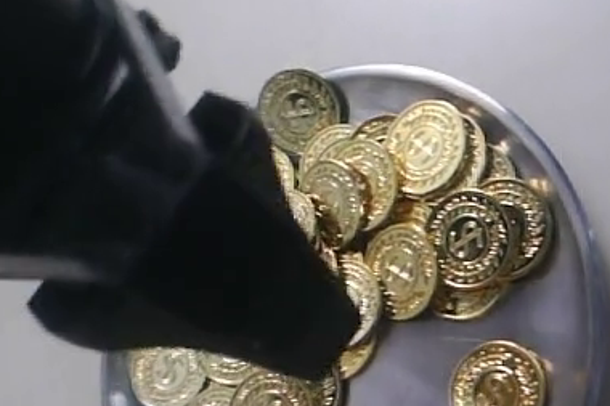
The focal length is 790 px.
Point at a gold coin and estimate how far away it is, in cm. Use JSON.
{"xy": [496, 387], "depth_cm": 25.9}
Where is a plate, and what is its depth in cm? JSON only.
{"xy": [554, 312], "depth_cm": 25.7}
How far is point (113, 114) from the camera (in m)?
0.127
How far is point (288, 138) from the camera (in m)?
0.313
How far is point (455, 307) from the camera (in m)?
0.275
